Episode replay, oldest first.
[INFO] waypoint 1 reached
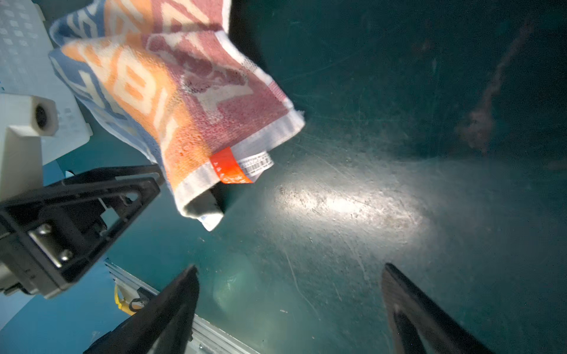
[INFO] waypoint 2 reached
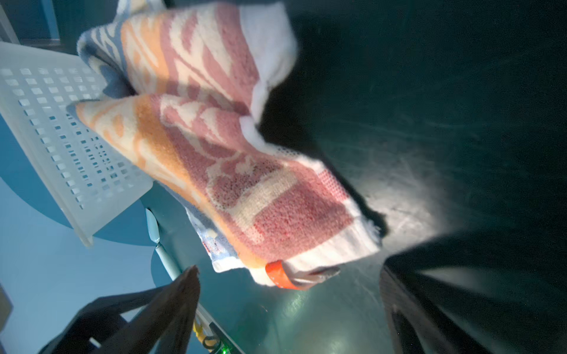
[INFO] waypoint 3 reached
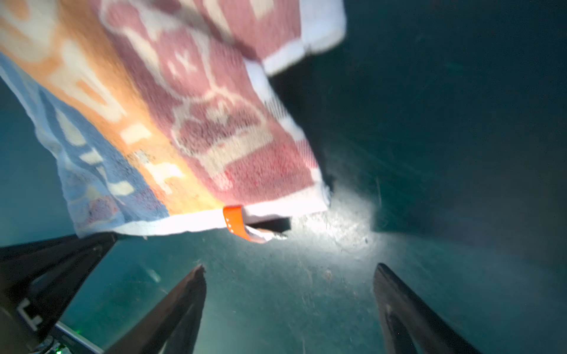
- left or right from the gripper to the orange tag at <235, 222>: Left.
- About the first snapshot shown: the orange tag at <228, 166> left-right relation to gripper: Left.
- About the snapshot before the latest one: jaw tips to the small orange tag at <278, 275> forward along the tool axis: 1 cm.
